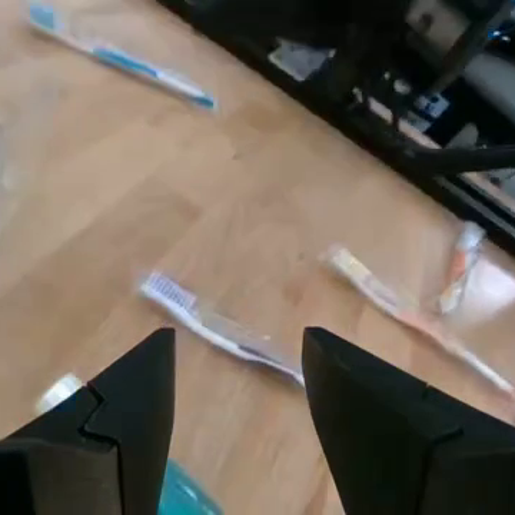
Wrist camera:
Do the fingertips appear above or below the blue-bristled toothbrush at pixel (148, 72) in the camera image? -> below
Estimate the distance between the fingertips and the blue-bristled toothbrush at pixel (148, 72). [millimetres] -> 371
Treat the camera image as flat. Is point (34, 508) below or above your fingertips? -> below
